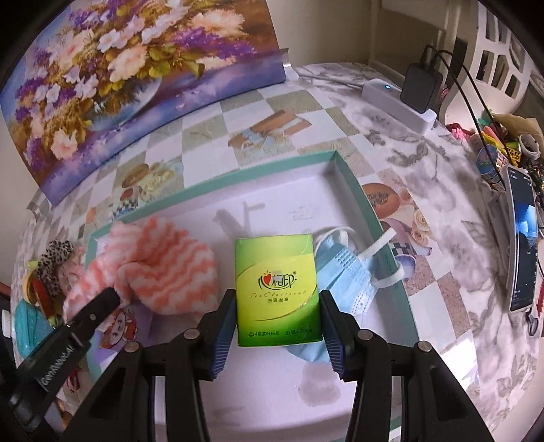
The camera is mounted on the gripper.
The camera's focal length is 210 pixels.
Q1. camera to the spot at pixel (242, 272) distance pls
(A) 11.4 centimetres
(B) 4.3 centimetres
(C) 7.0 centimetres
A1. A

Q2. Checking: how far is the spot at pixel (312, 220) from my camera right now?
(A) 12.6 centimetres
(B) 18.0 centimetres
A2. B

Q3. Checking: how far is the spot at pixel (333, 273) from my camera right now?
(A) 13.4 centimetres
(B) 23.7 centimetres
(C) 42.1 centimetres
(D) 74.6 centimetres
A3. A

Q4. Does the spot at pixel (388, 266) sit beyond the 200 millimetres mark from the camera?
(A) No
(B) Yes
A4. A

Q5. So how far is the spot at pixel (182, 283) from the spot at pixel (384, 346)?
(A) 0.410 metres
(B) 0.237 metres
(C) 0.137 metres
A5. C

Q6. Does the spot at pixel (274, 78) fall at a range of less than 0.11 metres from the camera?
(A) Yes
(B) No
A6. B

